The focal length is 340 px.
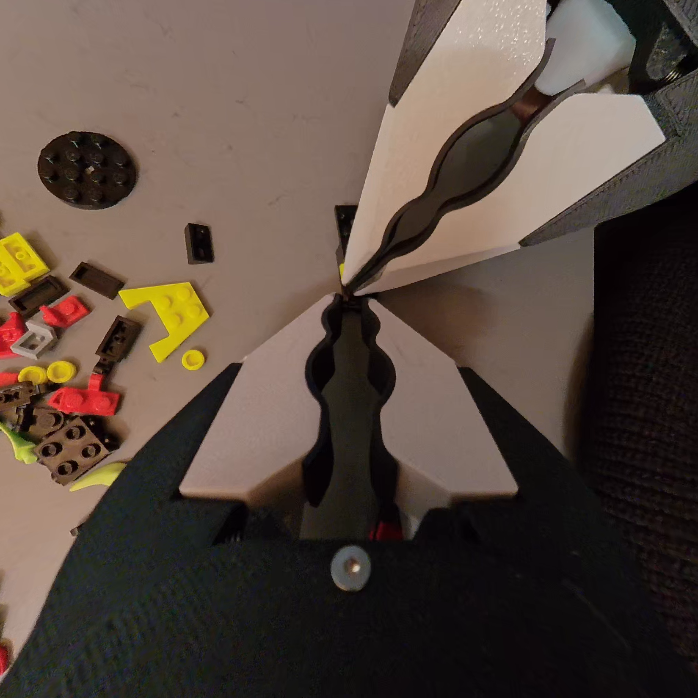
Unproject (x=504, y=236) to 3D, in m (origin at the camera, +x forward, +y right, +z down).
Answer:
(0.105, 0.049, -0.036)

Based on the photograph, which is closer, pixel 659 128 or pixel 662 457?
pixel 659 128

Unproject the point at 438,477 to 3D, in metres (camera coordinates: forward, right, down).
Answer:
(0.068, 0.018, 0.025)

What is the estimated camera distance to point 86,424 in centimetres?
12.1

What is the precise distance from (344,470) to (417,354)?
0.070m

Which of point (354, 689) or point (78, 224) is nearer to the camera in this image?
point (354, 689)

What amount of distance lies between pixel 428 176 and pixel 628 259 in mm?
164

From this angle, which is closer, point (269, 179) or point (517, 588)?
point (517, 588)

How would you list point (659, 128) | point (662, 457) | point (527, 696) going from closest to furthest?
point (527, 696), point (659, 128), point (662, 457)

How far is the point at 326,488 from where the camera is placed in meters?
0.142

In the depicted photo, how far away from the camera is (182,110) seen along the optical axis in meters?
0.149

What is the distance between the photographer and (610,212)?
0.307ft

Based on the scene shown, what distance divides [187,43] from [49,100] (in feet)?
0.211

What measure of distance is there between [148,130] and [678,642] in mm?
278

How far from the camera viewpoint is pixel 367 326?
5.11 inches

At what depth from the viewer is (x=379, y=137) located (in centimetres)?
10.3

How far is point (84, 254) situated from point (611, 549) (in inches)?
7.07

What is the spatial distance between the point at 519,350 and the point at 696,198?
0.291 metres

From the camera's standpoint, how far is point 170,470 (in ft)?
0.229

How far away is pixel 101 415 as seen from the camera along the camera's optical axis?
0.125m

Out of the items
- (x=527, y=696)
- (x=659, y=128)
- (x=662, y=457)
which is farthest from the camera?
(x=662, y=457)

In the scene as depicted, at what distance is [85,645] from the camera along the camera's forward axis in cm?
4.5

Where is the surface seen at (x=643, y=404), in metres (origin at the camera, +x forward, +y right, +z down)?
(0.143, 0.126, 0.023)
